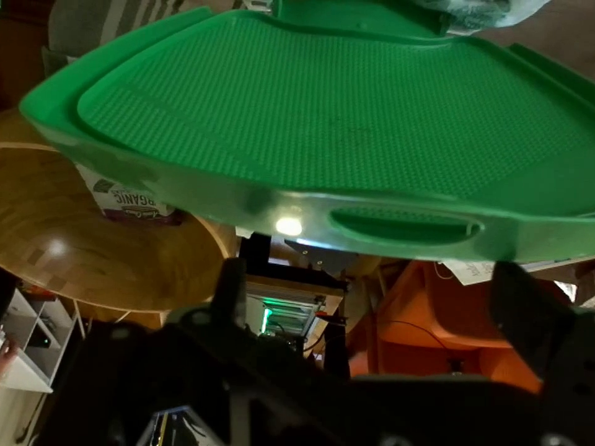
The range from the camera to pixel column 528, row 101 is 0.253 m.
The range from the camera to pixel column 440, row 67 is 0.274 m.
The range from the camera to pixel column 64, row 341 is 2.886 m.
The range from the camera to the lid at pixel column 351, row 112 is 0.235 m.
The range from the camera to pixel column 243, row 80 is 0.238 m.
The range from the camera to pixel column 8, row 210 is 0.468 m.
